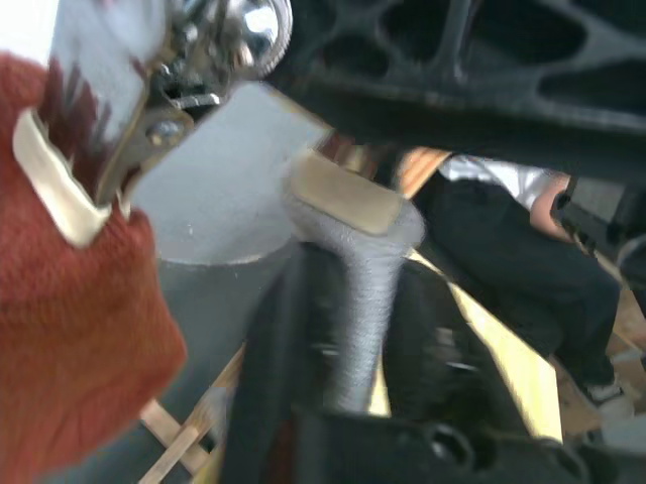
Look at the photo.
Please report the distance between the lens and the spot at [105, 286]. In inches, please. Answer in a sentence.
The spot at [105, 286] lies at roughly 3.3 in from the camera.
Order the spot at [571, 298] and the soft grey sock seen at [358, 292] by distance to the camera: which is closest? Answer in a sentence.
Checking the spot at [571, 298] against the soft grey sock seen at [358, 292], the one with less depth is the soft grey sock seen at [358, 292].
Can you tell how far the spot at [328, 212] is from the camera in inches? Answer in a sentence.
The distance from the camera to the spot at [328, 212] is 3.1 in.
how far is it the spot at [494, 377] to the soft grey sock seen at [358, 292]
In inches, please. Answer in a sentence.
The actual distance between the spot at [494, 377] and the soft grey sock seen at [358, 292] is close to 1.0 in.
